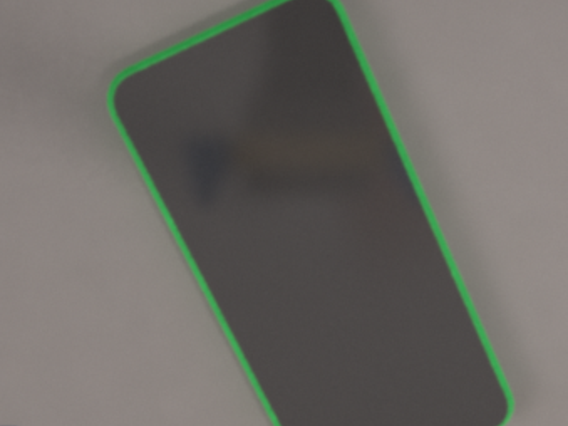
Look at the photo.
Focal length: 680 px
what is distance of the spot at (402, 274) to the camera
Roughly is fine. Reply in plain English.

Close to 19 cm.

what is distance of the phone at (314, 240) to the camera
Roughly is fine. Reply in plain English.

Close to 19 cm.

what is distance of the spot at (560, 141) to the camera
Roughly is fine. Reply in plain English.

Close to 19 cm.

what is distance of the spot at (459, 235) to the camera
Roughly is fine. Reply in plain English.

Close to 20 cm.

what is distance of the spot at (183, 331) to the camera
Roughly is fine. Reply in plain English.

Close to 21 cm.

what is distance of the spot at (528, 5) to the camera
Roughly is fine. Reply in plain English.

Close to 18 cm.

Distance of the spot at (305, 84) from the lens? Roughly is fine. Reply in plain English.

Roughly 18 cm from the viewpoint.

